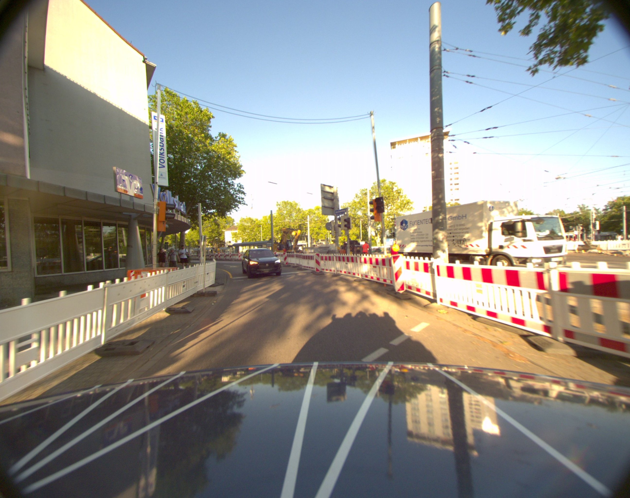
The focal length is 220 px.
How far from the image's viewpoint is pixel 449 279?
4.44m

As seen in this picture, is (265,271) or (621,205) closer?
(265,271)

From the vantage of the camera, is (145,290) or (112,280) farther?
(112,280)

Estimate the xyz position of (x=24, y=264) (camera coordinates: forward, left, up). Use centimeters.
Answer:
(638, 842, -38)

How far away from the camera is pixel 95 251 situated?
10802 millimetres

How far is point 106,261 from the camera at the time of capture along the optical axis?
1113 cm

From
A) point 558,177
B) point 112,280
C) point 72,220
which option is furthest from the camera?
point 558,177

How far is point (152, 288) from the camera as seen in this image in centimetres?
501

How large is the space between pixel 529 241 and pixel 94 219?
1855 cm

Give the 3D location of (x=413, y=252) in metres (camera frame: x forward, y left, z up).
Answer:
(14.53, -6.38, -0.08)

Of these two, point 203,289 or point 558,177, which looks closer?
point 203,289

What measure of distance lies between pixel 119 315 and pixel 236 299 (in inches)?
158

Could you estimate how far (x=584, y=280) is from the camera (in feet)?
27.2

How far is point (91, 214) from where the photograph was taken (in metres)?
8.35

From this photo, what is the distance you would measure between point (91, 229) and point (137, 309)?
982 centimetres

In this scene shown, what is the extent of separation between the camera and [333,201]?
51.6 ft

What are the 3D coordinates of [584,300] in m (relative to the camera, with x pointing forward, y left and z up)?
(2.46, -2.98, -0.55)

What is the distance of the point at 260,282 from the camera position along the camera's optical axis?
1129cm

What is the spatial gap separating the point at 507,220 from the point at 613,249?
24.3 metres

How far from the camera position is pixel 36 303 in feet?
22.8

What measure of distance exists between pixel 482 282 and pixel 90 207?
1105cm

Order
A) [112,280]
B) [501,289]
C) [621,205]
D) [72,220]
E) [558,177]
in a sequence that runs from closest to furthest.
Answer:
[501,289] → [72,220] → [112,280] → [558,177] → [621,205]

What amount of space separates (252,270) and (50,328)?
29.3 feet
